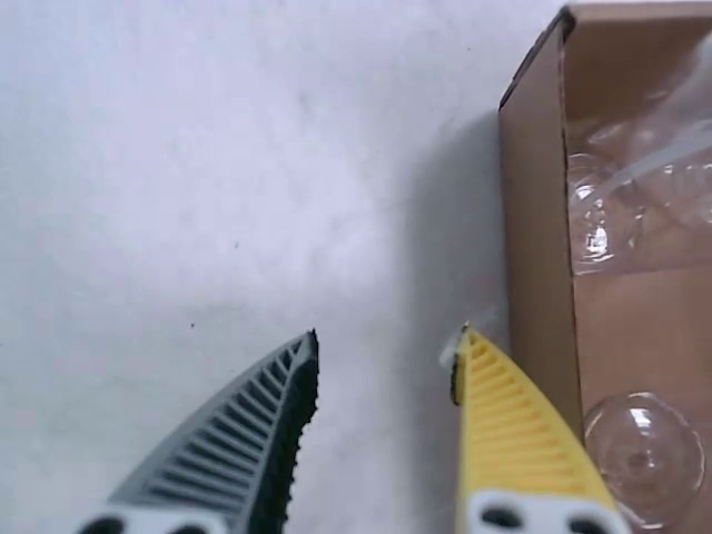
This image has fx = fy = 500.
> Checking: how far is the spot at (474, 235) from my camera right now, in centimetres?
roughly 16.9 cm
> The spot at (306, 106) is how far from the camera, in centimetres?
roughly 17.0 cm
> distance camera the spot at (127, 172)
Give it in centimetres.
roughly 16.6 cm
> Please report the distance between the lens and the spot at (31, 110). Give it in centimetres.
roughly 16.6 cm
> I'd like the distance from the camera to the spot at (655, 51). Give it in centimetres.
roughly 13.4 cm
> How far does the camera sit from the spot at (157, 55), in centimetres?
roughly 16.9 cm
